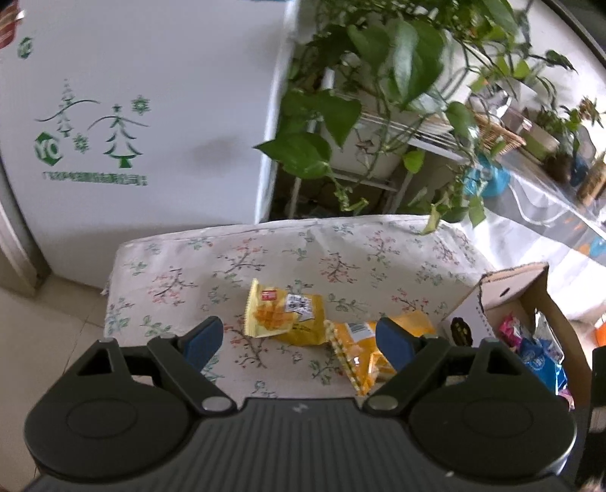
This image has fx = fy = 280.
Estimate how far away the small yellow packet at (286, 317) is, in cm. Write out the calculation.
True span ≈ 4.8 cm
Opposite edges: (282, 341), (291, 293)
Span in pixels = √((291 − 282)² + (341 − 293)²) = 49 px
Depth = focal length × true span ÷ span in pixels = 280 × 4.8 ÷ 49 = 27.4 cm
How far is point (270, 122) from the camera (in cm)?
28.1
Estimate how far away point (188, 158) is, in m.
0.299
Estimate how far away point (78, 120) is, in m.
0.247
